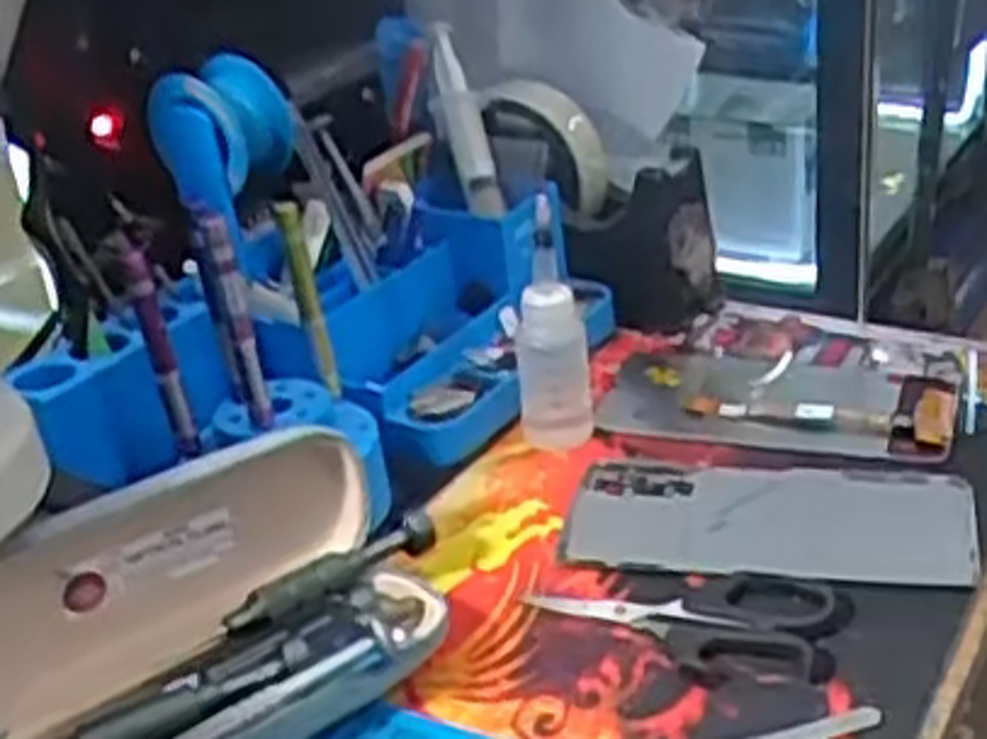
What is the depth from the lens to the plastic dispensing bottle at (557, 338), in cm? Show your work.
Edge pixels: (539, 194), (558, 450)
Real size across the view ≈ 11.1 cm
Size in the image = √((558 − 539)² + (450 − 194)²) = 257 px
Focal length ≈ 1470 px
Distance = focal length × real size ÷ size in the image = 1470 × 11.1 ÷ 257 = 63.5 cm
